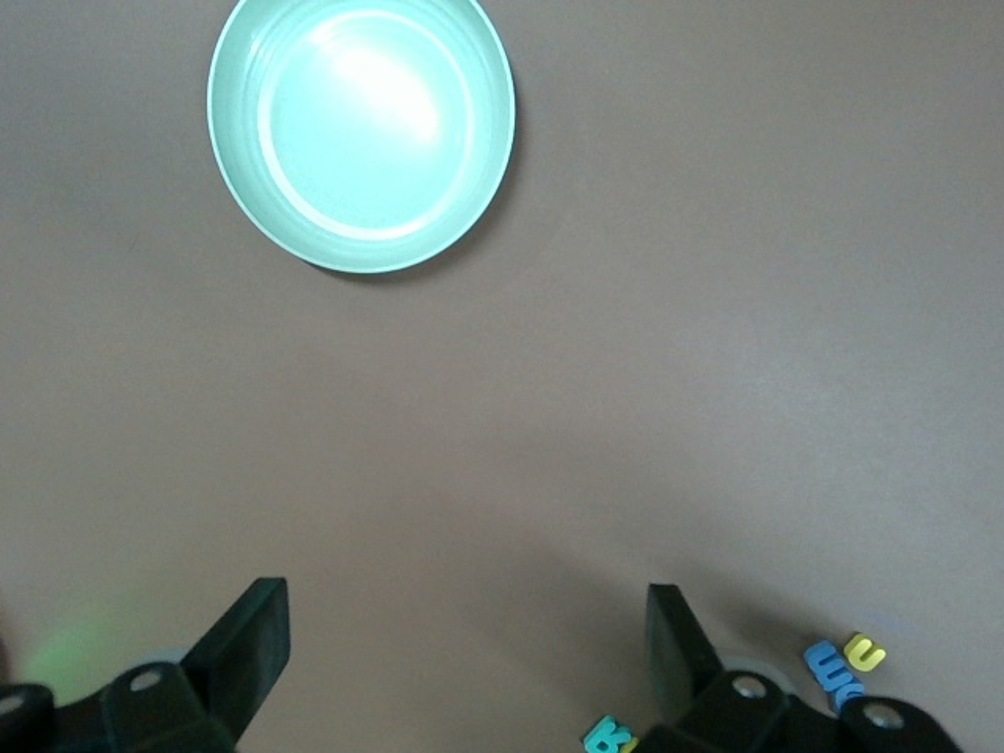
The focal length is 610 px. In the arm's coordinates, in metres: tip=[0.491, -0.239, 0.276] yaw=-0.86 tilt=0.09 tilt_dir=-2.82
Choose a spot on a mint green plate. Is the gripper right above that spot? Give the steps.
Mint green plate: pixel (364, 116)
Spot straight below the gripper: (505, 402)
Gap right in the image ≈ -0.090 m
Gap up in the image ≈ 0.197 m
Image right, in the arm's axes = (cos(yaw), sin(yaw)) = (cos(-0.86), sin(-0.86)) = (0.652, -0.758)
Image up, in the arm's axes = (-sin(yaw), cos(yaw)) = (0.758, 0.652)
Move = gap right × image right + gap up × image up = -0.090 × (0.652, -0.758) + 0.197 × (0.758, 0.652) = (0.091, 0.197) m
New position = tip + move = (0.491, -0.239) + (0.091, 0.197) = (0.582, -0.042) m
Distance to move = √(0.091² + 0.197²) = 0.217 m
Lined up (within 0.02 m)? 0.217 ≥ 0.02, so no
